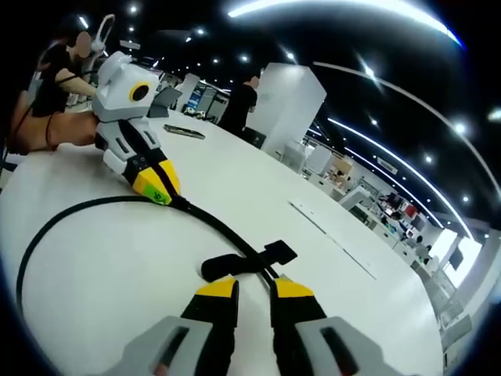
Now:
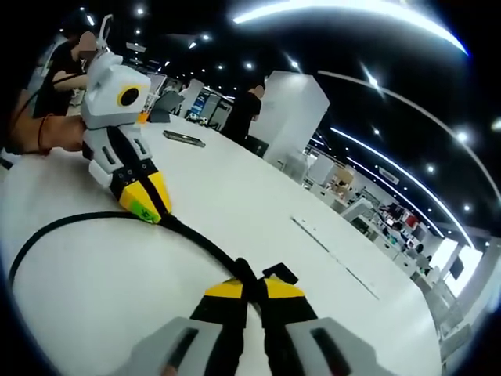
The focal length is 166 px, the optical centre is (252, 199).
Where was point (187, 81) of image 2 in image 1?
[182, 75]
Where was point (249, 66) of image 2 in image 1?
[244, 58]
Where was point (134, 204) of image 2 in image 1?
[147, 187]
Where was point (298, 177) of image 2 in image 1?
[296, 167]
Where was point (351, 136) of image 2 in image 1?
[349, 127]
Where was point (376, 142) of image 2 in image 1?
[374, 132]
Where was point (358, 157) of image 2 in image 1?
[356, 147]
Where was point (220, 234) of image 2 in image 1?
[224, 215]
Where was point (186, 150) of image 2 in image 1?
[187, 143]
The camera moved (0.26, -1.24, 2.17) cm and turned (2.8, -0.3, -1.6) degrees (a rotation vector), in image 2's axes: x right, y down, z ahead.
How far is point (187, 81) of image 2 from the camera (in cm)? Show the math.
Match in image 1: (182, 75)
Lens distortion: too large to triangulate
Depth: about 466.0 cm
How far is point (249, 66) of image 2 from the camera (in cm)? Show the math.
Match in image 1: (244, 58)
Lens distortion: too large to triangulate
Depth: about 324.3 cm
